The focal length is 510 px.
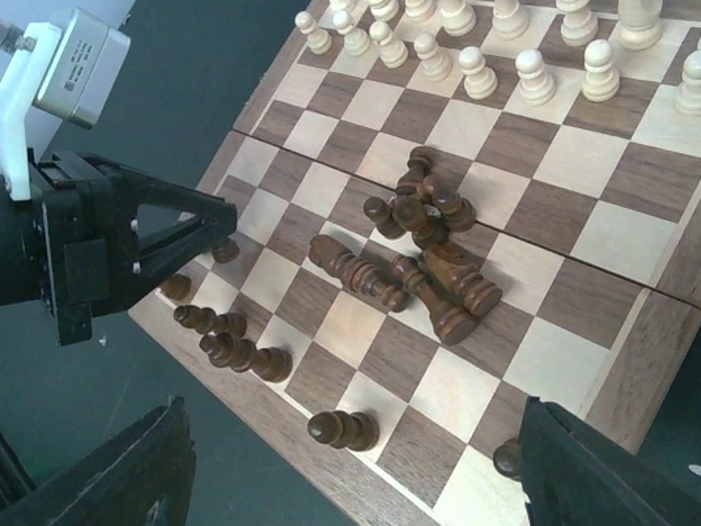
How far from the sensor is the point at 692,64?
19.2 cm

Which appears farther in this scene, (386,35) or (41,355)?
(41,355)

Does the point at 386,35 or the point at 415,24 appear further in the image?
the point at 415,24

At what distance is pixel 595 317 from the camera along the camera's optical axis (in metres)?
0.20

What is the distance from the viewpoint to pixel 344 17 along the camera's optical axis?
294 millimetres

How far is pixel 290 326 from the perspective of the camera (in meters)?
0.27

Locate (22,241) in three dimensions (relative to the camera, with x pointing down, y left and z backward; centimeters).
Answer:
(-0.9, 13.3, -20.3)

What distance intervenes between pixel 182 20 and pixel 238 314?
33.6 centimetres

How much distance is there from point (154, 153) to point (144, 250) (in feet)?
0.63

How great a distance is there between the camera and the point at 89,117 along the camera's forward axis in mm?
204

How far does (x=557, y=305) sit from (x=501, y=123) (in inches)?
3.77

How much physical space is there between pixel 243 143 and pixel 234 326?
12.8cm

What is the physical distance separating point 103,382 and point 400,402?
0.24 m

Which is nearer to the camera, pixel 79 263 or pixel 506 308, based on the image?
pixel 79 263

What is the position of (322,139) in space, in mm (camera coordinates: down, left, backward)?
(-74, 17, -306)

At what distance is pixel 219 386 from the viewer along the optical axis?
0.927 feet

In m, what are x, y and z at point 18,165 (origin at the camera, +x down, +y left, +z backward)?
(-0.039, 0.132, -0.199)

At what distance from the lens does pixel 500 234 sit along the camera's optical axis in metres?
0.23

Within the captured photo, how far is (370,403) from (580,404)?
89 mm

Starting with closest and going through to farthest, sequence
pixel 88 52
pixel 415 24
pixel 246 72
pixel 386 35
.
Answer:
pixel 88 52 → pixel 386 35 → pixel 415 24 → pixel 246 72

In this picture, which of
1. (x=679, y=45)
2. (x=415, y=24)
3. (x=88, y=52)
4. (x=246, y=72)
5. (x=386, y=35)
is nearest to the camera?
(x=88, y=52)

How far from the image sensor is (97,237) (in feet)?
0.67

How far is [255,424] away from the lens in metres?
0.26
